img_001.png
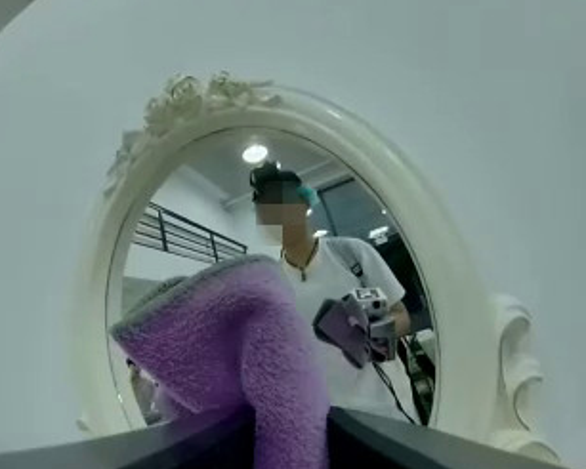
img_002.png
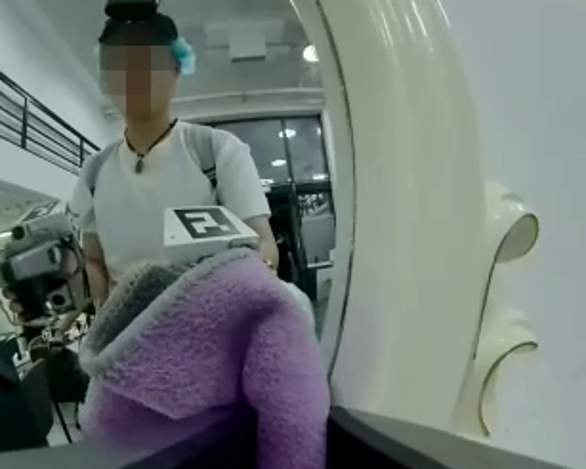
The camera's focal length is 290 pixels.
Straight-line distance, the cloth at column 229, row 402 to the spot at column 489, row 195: 138 mm.
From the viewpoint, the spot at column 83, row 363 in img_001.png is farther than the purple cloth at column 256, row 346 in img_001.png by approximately 267 mm.
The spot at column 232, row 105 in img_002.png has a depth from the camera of 5810 mm.
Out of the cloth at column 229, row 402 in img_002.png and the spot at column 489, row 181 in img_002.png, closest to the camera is the cloth at column 229, row 402 in img_002.png.
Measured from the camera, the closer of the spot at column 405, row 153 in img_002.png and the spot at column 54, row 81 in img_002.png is the spot at column 405, row 153 in img_002.png.
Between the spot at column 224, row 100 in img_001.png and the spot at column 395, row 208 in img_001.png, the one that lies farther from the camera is the spot at column 224, row 100 in img_001.png.
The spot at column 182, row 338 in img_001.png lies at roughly 99 mm from the camera.
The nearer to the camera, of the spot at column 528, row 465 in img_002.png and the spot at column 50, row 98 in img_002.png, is the spot at column 528, row 465 in img_002.png.
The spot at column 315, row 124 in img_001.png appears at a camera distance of 336 mm.
